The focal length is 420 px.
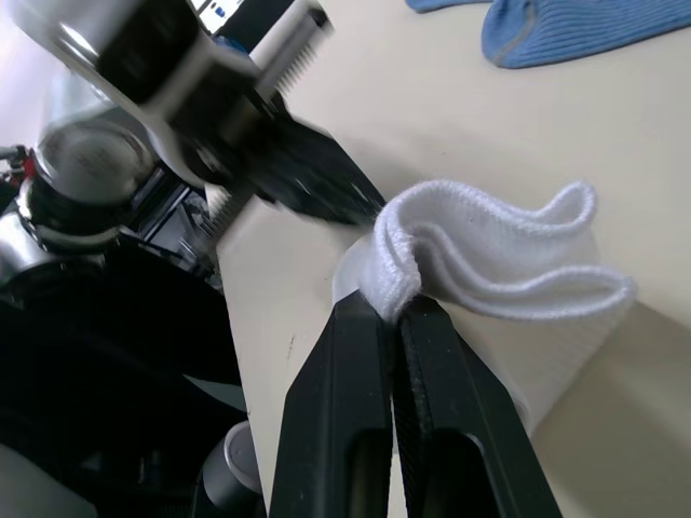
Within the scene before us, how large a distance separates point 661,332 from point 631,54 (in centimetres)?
13.7

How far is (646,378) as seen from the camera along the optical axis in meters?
0.132

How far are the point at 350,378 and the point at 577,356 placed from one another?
0.365 ft

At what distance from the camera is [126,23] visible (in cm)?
13.0

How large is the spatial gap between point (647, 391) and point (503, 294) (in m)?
0.079

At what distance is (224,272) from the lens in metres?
0.345

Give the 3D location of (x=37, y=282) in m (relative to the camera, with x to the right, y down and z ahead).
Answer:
(-0.224, 0.018, 0.303)

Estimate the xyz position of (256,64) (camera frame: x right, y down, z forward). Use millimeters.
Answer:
(-36, -77, 169)

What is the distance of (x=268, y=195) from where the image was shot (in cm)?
16.9

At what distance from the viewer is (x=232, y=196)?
0.190 metres

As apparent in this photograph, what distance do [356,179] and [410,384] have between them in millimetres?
94

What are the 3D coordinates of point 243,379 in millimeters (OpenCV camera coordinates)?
(-63, 75, 262)

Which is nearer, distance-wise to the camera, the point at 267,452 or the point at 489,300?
the point at 489,300

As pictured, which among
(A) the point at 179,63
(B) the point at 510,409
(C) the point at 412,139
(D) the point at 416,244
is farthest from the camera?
(C) the point at 412,139

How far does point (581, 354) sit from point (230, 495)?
1.126ft

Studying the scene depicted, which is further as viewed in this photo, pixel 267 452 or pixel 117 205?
pixel 117 205

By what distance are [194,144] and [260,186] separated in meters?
0.034

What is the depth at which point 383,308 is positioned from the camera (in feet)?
0.254

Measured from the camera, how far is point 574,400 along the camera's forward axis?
0.140m

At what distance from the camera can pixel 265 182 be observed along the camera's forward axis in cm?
16.7

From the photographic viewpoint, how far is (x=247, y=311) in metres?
0.296

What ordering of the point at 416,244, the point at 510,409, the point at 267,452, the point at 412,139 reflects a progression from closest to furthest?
the point at 510,409, the point at 416,244, the point at 267,452, the point at 412,139

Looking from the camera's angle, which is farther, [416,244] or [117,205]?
[117,205]
